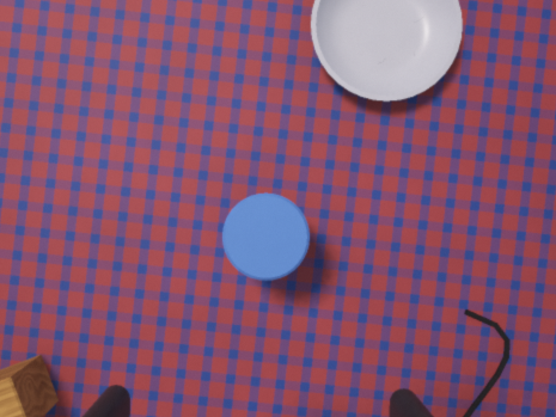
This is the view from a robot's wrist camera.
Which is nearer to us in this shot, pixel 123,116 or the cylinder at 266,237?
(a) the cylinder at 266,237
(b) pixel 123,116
a
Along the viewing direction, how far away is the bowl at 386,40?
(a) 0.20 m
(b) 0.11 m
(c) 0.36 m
c
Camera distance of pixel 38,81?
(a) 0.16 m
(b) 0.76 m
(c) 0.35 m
c
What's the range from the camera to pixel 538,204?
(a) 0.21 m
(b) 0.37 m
b
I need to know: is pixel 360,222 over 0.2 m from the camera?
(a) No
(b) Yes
b
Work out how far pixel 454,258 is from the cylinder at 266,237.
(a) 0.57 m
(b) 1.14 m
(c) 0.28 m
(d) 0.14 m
d
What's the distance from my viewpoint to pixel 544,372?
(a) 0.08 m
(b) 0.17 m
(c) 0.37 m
c
